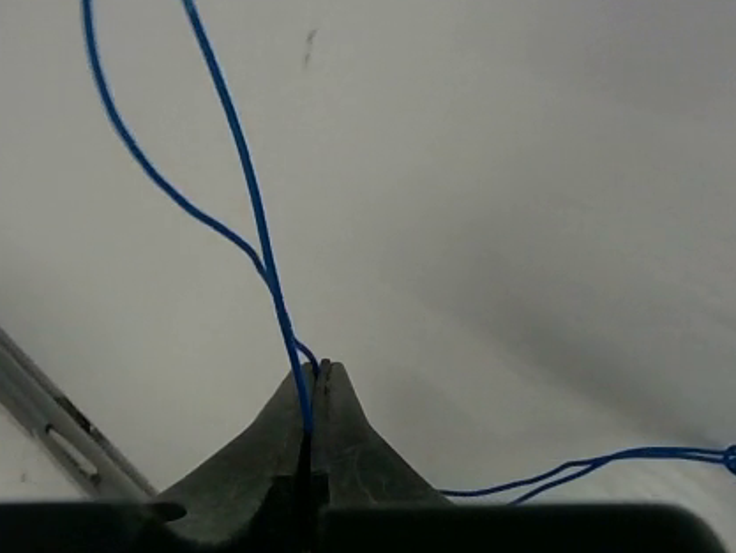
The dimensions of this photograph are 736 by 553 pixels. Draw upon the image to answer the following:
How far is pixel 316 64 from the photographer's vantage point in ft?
0.752

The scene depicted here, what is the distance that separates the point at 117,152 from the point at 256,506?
239 mm

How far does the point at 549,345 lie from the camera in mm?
194

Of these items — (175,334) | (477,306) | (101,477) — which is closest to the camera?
(477,306)

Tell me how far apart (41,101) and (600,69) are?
0.796 feet

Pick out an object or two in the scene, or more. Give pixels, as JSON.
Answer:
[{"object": "thin blue cable", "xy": [233, 126]}]

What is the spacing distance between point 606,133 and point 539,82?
0.023m

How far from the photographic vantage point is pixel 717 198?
17.0 centimetres

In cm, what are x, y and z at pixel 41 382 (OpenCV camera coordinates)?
(-15.4, 5.0, 32.2)

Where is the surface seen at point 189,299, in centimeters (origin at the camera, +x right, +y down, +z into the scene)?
(-6.9, 0.9, 26.7)

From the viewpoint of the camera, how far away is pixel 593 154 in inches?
7.28

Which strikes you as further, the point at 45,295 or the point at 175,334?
the point at 45,295

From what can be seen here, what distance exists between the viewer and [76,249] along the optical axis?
0.989 ft

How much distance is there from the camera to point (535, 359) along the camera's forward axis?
7.73 inches

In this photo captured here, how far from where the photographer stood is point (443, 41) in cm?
20.5

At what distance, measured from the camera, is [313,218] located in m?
0.233

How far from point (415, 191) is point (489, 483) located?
0.294ft

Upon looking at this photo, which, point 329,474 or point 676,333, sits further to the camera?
point 676,333
